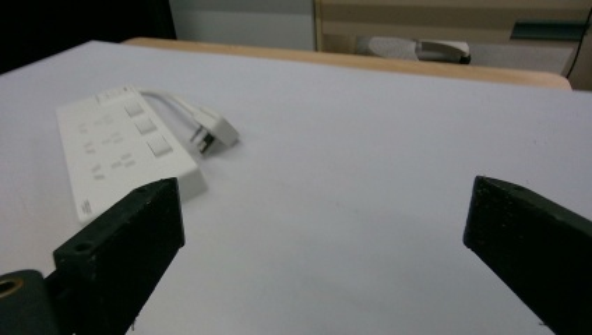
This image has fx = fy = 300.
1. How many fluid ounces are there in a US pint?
16 US fluid ounces.
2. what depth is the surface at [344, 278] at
Maybe 6.9 inches.
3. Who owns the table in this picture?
I can't tell who owns the table from a photo.
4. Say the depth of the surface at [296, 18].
Its depth is about 57.6 inches.
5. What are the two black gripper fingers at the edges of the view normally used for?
Grasping and holding objects.
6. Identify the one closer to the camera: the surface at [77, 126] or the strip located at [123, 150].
Pretty sure it's the strip located at [123, 150].
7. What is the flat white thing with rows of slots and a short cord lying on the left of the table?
It's a white power strip with several outlets.
